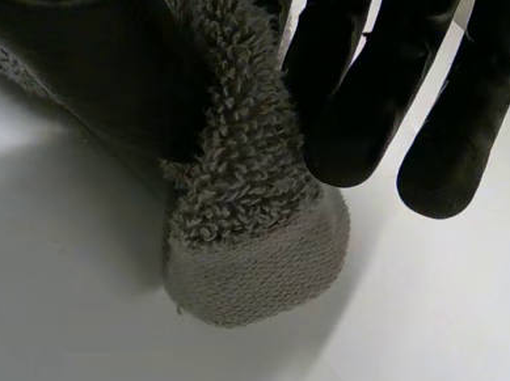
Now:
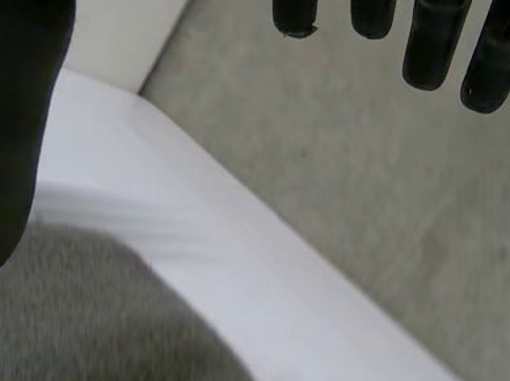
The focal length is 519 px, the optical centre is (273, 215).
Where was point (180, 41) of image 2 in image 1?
out of view
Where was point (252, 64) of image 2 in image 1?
out of view
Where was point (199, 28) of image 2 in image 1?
out of view
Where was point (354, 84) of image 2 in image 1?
out of view
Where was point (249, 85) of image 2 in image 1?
out of view
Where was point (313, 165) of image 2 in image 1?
out of view
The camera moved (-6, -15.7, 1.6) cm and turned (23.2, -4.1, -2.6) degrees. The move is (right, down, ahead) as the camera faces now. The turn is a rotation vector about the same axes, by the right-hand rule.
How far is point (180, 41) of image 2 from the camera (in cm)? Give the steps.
Match in image 1: out of view, so can't triangulate
Estimated depth: about 85.5 cm
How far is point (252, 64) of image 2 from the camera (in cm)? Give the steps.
Match in image 1: out of view, so can't triangulate
Estimated depth: about 78.4 cm
